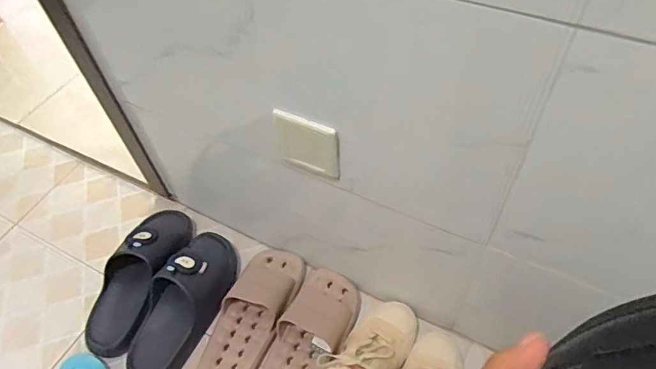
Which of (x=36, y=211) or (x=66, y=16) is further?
(x=36, y=211)

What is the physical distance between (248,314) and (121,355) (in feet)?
0.72

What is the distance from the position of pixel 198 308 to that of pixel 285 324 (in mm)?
151

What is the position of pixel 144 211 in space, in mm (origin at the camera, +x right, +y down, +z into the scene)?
(-387, 58, 1003)

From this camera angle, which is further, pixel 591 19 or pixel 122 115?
pixel 122 115

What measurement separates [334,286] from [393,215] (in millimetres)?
173

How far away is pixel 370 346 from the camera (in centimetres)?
72.7

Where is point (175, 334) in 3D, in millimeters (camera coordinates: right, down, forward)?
(-254, 250, 788)

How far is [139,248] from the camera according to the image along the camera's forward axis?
0.85 m

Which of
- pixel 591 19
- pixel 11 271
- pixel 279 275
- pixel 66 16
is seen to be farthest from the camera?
pixel 11 271

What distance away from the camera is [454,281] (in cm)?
76.0

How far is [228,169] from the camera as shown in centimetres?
99.6

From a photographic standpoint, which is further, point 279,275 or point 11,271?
point 11,271

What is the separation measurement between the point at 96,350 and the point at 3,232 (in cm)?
39.7

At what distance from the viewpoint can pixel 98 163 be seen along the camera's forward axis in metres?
1.08

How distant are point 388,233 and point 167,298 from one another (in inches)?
15.43

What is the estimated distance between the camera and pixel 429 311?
0.78 meters

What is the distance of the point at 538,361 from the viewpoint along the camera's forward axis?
0.23 metres

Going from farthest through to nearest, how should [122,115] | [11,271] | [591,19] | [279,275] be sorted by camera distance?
1. [11,271]
2. [279,275]
3. [122,115]
4. [591,19]

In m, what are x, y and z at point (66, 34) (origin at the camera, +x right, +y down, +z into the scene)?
(-0.358, -0.205, 0.650)

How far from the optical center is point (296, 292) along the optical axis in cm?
83.7

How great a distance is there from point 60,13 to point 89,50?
0.06 m

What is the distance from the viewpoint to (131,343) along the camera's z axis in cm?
79.9
